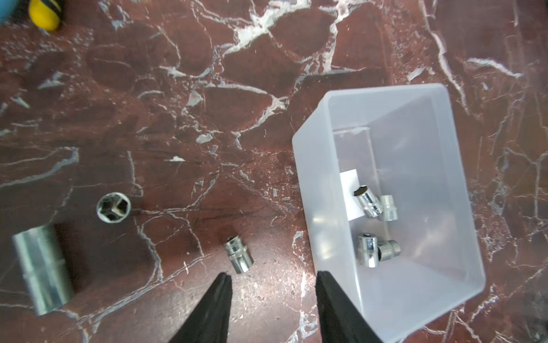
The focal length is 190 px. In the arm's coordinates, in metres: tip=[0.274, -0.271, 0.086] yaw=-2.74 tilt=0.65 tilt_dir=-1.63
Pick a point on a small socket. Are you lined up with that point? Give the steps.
Small socket: at (239, 257)
Where the gripper would land, going straight down: (246, 243)
Error right in the image ≈ -0.006 m
Error up in the image ≈ -0.009 m
Image right, in the arm's axes = (cos(yaw), sin(yaw)) = (cos(-2.74), sin(-2.74)) = (-0.920, -0.391)
Image up, in the arm's axes = (-sin(yaw), cos(yaw)) = (0.391, -0.920)
Move = error right * image right + error up * image up = -0.006 * (-0.920, -0.391) + (-0.009) * (0.391, -0.920) = (0.002, 0.011) m
Goal = tip + move = (0.274, -0.271) + (0.002, 0.011) = (0.276, -0.260) m
Distance to move = sqrt(0.002^2 + 0.011^2) = 0.011 m
Lined up (within 0.02 m)? 0.011 < 0.02, so yes
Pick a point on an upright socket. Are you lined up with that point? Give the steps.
Upright socket: at (114, 207)
Where the gripper would land, going straight down: (246, 243)
Error right in the image ≈ -0.088 m
Error up in the image ≈ 0.032 m
Image right, in the arm's axes = (cos(yaw), sin(yaw)) = (cos(-2.74), sin(-2.74)) = (-0.920, -0.391)
Image up, in the arm's axes = (-sin(yaw), cos(yaw)) = (0.391, -0.920)
Move = error right * image right + error up * image up = -0.088 * (-0.920, -0.391) + 0.032 * (0.391, -0.920) = (0.093, 0.005) m
Goal = tip + move = (0.274, -0.271) + (0.093, 0.005) = (0.367, -0.266) m
Distance to move = sqrt(0.093^2 + 0.005^2) = 0.093 m
Lined up (within 0.02 m)? 0.093 >= 0.02, so no
